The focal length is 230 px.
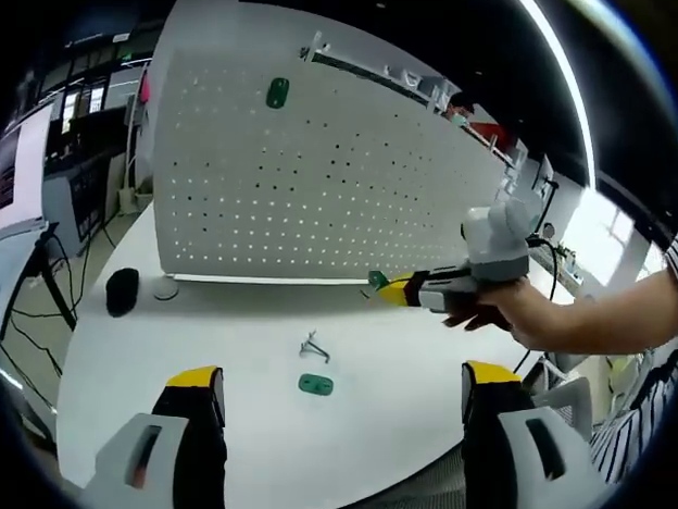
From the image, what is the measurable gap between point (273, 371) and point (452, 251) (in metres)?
0.501

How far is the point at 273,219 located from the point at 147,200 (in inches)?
89.00

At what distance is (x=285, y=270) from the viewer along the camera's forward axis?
0.409 metres

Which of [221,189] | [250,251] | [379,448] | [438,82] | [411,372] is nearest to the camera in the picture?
[379,448]

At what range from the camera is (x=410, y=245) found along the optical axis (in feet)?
1.566

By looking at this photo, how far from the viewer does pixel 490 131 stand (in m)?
3.095

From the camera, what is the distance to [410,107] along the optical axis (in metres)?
0.305

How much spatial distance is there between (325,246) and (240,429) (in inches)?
12.51

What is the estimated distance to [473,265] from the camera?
0.633ft

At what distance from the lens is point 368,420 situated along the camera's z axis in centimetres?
23.6

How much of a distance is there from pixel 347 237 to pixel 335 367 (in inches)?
8.74

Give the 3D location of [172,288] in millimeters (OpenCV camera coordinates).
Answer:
(-286, 56, 316)

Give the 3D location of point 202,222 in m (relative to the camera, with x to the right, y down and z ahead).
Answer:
(-0.209, -0.050, 0.306)

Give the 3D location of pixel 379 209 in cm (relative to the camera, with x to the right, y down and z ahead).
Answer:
(7.2, -8.1, 40.1)

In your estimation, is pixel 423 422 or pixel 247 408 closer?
pixel 247 408

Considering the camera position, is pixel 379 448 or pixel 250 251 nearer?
pixel 379 448

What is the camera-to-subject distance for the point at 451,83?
8.357 ft

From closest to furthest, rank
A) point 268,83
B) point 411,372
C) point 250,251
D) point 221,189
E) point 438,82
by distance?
point 268,83 < point 221,189 < point 411,372 < point 250,251 < point 438,82

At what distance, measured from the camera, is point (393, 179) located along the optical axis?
0.376 meters

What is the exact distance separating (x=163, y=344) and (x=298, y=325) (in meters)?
0.214

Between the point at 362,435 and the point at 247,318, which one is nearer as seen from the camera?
the point at 362,435

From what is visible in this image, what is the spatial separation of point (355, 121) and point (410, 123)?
97 mm

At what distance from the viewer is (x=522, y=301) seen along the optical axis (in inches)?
6.35
